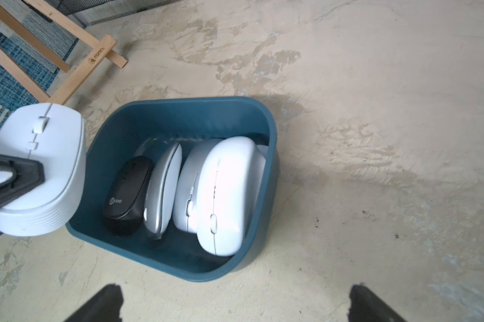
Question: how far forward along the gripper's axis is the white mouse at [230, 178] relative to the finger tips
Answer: 13 centimeters

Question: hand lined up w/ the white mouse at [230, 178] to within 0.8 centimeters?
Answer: No

